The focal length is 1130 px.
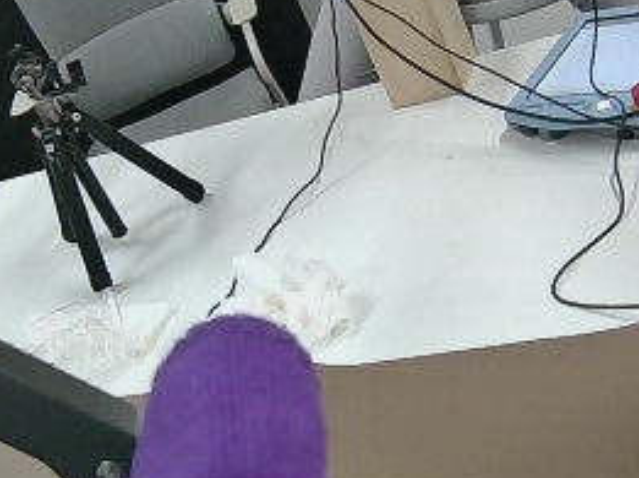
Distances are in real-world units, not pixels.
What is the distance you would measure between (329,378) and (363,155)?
0.55 m

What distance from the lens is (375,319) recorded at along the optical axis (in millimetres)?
1071

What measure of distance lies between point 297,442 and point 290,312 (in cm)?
97.5

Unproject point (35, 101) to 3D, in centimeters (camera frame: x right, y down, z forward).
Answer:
(-34.9, -16.8, 138.7)

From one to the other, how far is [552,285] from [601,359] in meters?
0.27

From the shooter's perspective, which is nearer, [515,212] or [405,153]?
[515,212]

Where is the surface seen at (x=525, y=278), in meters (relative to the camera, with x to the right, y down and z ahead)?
(0.186, 0.036, 1.029)

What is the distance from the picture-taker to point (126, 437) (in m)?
0.23

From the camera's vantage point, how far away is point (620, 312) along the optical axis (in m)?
0.94

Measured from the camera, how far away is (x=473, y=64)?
4.667ft

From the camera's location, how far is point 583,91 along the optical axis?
4.041 ft

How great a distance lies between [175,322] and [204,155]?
1.327ft

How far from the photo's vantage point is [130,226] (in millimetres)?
1459

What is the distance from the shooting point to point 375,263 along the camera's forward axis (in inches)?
45.36

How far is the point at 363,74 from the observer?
1.57 m

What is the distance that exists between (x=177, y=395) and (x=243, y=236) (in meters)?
1.17

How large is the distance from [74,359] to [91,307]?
0.331 ft

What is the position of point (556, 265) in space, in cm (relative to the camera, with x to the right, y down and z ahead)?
(21.3, 2.4, 102.2)

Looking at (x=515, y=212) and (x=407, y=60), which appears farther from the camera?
(x=407, y=60)

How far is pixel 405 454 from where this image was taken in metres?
0.74
